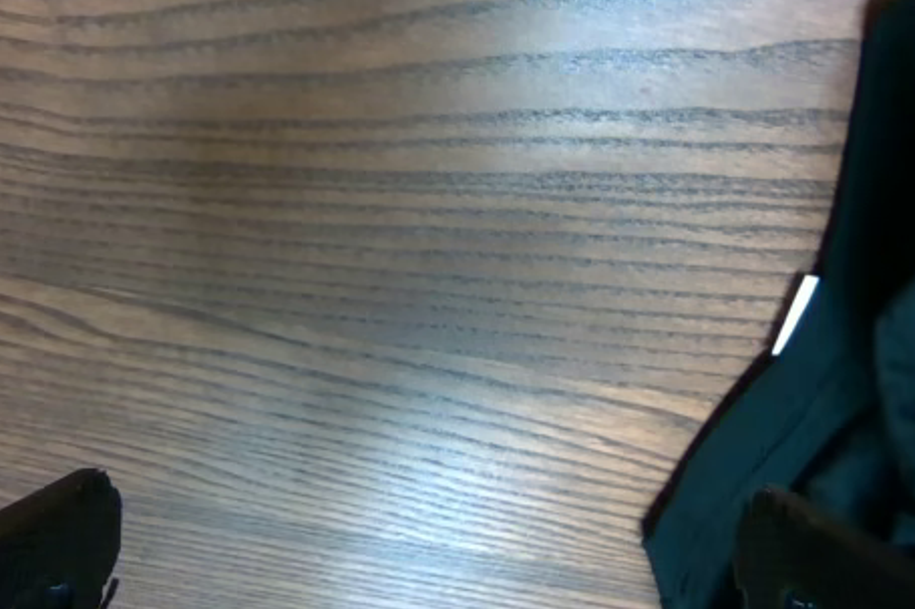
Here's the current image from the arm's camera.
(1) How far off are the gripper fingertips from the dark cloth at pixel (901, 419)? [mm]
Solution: 177 mm
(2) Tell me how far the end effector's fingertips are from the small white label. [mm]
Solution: 152 mm
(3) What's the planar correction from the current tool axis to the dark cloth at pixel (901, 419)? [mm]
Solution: right by 144 mm, down by 54 mm
